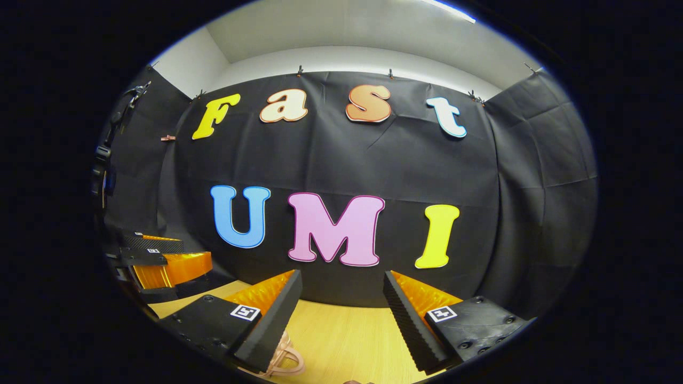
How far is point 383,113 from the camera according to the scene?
0.63 metres

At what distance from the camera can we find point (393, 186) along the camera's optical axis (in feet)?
2.04

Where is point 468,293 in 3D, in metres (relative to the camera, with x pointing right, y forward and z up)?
(0.670, 0.581, -0.584)

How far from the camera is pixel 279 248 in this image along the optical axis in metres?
0.66

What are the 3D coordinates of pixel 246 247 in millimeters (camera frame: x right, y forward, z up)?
(-442, 667, -264)

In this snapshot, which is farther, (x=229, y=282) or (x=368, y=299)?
(x=229, y=282)

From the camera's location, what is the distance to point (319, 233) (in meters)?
0.63

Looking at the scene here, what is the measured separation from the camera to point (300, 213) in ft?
2.10

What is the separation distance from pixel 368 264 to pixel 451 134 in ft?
2.39

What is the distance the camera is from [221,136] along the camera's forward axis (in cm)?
68.1

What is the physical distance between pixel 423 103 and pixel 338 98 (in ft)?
1.33

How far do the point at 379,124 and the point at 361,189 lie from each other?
1.037 feet

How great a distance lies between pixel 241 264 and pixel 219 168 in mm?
553

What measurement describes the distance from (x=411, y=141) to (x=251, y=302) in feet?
2.38

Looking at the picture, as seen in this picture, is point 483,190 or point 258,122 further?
point 258,122

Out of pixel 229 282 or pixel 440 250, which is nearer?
pixel 440 250

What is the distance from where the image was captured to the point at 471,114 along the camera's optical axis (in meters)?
0.61

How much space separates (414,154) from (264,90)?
0.85 metres

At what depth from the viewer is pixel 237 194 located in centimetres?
66.4

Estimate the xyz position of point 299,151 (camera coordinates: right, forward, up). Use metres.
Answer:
(-0.177, 0.653, 0.205)

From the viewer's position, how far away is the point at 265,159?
661 millimetres
